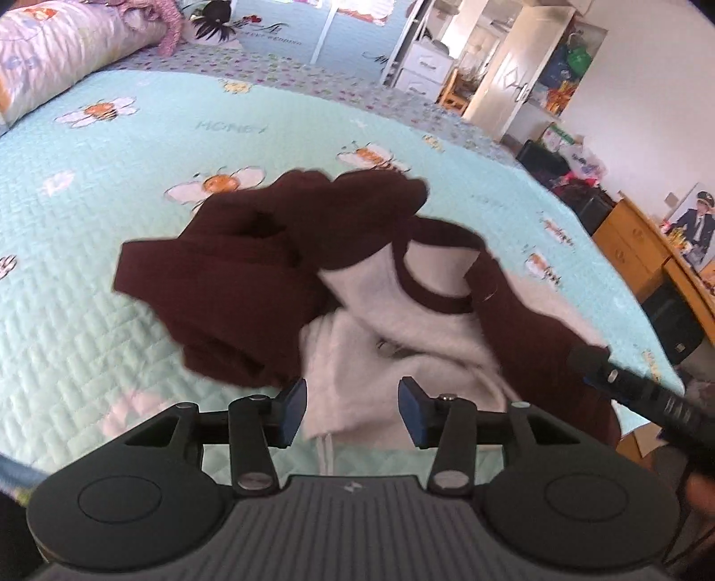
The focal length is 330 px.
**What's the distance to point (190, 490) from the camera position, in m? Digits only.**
0.052

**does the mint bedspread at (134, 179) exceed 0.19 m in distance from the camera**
yes

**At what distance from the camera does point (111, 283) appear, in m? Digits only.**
0.232

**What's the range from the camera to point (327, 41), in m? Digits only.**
1.756

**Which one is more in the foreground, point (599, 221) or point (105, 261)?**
point (105, 261)

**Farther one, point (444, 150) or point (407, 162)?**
point (444, 150)

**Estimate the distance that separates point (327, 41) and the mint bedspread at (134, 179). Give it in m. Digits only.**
2.176

